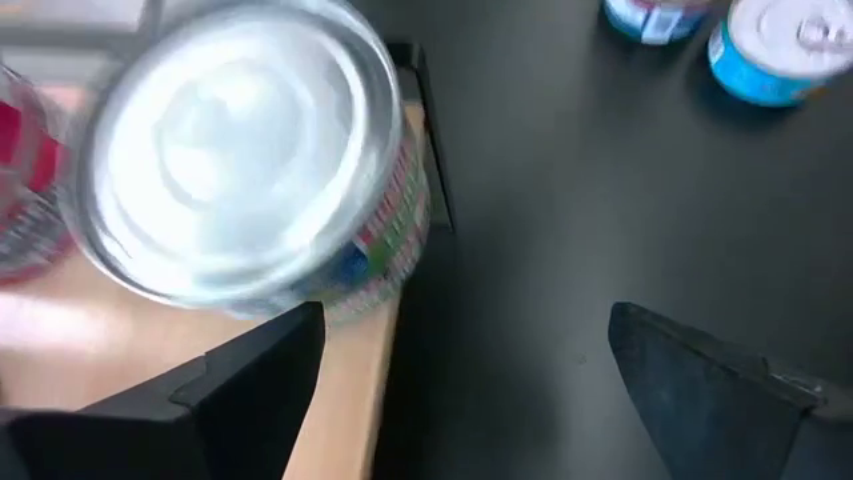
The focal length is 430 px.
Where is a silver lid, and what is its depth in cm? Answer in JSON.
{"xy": [237, 148], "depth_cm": 10.3}
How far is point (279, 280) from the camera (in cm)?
10.0
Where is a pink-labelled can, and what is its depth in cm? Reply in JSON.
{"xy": [33, 232], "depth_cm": 15.5}
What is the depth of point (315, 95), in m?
0.105
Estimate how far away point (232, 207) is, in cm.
10.2
